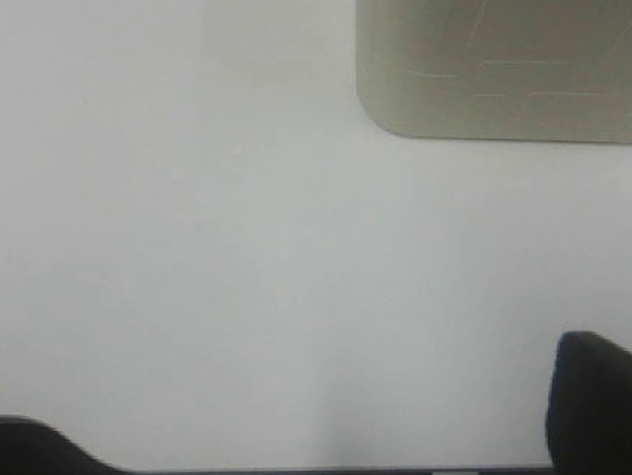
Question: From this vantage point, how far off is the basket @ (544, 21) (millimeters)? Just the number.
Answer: 249

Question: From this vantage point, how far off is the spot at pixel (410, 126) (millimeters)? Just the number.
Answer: 323

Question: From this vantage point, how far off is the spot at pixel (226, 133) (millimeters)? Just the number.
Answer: 333

